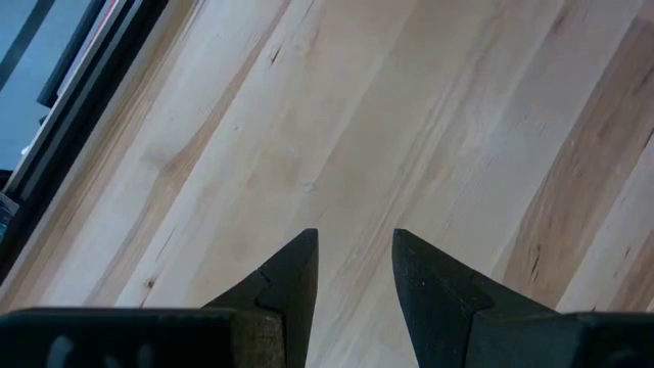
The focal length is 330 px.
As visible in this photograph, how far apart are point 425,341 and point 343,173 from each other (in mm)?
166

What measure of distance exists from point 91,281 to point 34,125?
4.901 ft

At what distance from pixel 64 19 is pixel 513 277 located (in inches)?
71.80

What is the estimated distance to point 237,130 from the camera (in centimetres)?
25.3

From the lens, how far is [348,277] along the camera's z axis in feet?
0.757

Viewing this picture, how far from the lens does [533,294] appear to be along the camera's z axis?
0.214 metres

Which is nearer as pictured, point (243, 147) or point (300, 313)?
point (300, 313)

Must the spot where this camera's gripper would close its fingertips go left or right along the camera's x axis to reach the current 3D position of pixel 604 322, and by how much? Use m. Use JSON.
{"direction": "right", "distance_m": 0.020}

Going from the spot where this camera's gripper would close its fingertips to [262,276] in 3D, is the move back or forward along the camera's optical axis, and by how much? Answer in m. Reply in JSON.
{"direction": "back", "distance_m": 0.038}

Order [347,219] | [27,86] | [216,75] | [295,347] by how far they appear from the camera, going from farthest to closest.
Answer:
1. [27,86]
2. [216,75]
3. [347,219]
4. [295,347]

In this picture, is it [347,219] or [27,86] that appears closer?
[347,219]

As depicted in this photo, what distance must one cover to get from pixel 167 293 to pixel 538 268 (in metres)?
0.263

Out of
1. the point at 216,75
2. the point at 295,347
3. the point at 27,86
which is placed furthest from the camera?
the point at 27,86

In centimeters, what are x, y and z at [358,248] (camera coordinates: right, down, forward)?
(2.0, 4.3, 23.2)

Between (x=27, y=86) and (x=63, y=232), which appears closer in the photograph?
(x=63, y=232)

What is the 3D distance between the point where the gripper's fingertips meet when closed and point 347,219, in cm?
12.6

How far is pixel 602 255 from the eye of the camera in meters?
0.211

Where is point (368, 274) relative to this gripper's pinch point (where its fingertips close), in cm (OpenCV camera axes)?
(1.7, 4.2, 12.0)

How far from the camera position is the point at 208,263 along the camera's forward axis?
0.246 meters

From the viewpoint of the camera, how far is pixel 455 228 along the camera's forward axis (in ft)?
0.737

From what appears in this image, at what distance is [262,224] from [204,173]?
2.38 inches

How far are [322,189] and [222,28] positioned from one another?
154 mm

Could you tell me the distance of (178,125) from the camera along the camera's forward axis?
260 mm

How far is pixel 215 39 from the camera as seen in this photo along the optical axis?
263mm

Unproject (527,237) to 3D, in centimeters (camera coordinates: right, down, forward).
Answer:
(13.2, 3.4, 21.8)

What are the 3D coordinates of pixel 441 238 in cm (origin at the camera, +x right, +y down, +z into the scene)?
(7.7, 3.5, 22.5)

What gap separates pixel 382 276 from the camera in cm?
22.8
